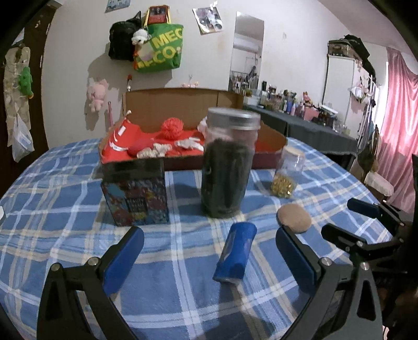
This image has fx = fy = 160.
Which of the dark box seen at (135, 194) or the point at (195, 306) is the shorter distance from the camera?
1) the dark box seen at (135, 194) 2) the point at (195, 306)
2

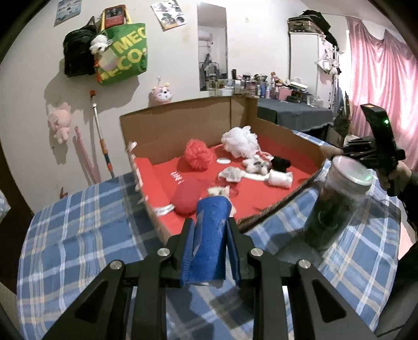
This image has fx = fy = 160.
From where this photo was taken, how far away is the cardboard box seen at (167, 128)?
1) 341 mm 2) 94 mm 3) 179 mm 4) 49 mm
1

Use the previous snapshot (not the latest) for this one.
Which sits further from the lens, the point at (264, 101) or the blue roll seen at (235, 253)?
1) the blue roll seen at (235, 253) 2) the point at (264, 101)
2

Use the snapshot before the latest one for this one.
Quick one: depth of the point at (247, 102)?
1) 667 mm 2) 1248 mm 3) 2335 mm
2

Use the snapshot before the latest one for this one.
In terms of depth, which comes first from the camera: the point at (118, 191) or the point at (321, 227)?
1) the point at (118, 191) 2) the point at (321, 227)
1

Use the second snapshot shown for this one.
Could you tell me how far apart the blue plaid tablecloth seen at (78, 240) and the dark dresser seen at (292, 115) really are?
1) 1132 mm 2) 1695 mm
1

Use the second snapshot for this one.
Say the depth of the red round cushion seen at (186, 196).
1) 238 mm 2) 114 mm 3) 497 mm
1

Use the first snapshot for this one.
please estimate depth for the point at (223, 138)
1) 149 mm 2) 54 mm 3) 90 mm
1

